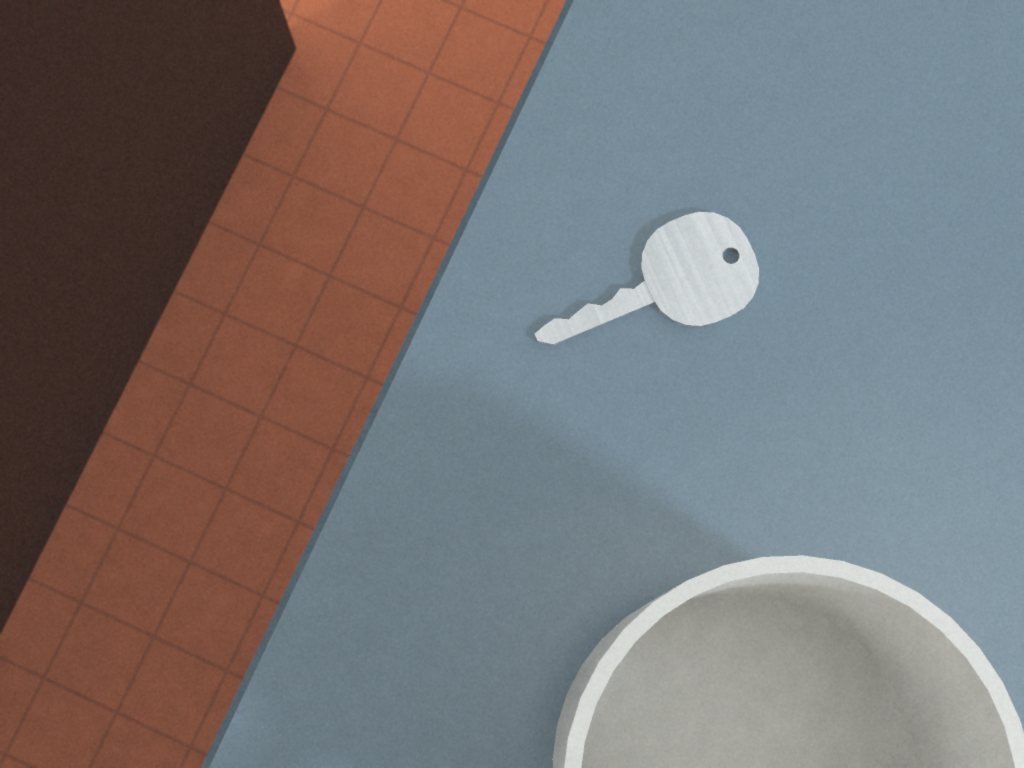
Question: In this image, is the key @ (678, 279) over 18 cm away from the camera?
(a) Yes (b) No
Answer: a

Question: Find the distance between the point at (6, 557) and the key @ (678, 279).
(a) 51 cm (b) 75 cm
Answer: b

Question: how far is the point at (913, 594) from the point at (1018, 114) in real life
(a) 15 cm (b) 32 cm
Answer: a

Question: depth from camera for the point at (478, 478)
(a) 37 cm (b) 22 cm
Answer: a

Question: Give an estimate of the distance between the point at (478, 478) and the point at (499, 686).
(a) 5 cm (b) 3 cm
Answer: a

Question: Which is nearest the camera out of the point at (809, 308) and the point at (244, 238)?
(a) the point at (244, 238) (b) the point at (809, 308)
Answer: b

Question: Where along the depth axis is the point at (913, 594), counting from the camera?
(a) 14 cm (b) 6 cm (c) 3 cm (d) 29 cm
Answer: d

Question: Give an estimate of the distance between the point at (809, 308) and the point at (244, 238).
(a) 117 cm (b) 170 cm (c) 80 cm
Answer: c

